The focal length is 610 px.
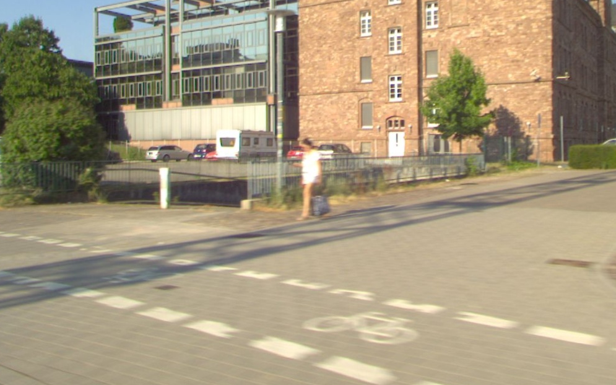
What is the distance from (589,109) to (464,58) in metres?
26.8

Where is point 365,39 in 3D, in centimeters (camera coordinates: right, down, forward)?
(491, -1247, 5054)

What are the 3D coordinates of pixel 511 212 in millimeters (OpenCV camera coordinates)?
(4476, 429, 13144)

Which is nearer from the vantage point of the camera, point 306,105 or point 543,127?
point 543,127

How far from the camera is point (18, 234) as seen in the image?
11592mm

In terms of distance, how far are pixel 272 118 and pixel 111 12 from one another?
28.9 meters

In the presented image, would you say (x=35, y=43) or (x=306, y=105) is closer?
(x=306, y=105)

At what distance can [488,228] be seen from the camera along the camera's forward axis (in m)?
10.8

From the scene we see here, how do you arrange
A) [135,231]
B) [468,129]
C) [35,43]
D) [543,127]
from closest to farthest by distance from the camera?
[135,231]
[468,129]
[543,127]
[35,43]

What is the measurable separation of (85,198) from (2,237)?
7134 mm

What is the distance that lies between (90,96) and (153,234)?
2309 inches

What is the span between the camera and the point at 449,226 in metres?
11.0

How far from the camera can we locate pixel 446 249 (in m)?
8.82

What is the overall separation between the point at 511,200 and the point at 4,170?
559 inches

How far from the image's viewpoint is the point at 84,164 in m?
18.6

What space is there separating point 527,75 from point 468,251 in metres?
38.0

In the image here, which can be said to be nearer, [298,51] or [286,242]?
[286,242]

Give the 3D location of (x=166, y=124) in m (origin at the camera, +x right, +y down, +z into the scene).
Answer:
(-14.77, -6.92, 64.54)

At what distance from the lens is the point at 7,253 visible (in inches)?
378

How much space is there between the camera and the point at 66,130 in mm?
18055

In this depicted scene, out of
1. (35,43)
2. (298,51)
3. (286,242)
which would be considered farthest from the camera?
(35,43)

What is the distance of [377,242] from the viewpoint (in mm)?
9434

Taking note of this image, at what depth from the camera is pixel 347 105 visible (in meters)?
52.0
